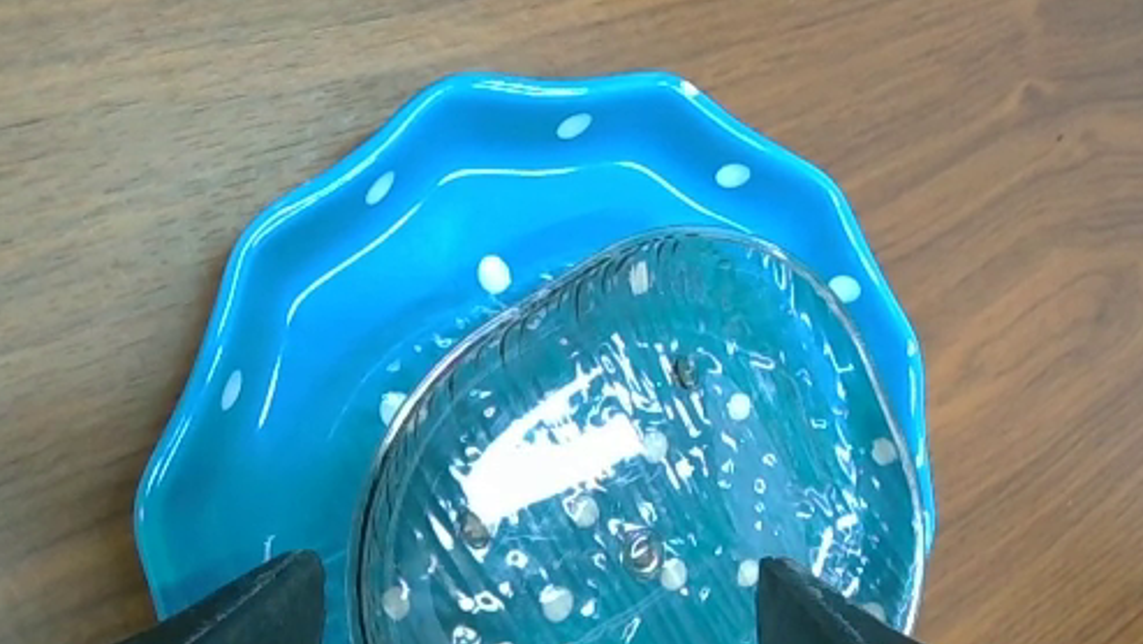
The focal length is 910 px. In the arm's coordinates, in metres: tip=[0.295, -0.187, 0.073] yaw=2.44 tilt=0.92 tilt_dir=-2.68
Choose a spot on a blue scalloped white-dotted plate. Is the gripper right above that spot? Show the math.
Blue scalloped white-dotted plate: pixel (505, 177)
Spot straight below the gripper: (451, 541)
Error right in the image ~ 0.014 m
Error up in the image ~ 0.078 m
Image right, in the arm's axes = (cos(yaw), sin(yaw)) = (cos(2.44), sin(2.44)) = (-0.764, 0.645)
Image up, in the arm's axes = (-sin(yaw), cos(yaw)) = (-0.645, -0.764)
Move = error right * image right + error up * image up = 0.014 * (-0.764, 0.645) + 0.078 * (-0.645, -0.764) = (-0.061, -0.051) m
Goal = tip + move = (0.295, -0.187) + (-0.061, -0.051) = (0.234, -0.238) m
Length of the move = sqrt((-0.061)**2 + (-0.051)**2) = 0.080 m
Lined up (within 0.02 m)? 0.080 >= 0.02, so no
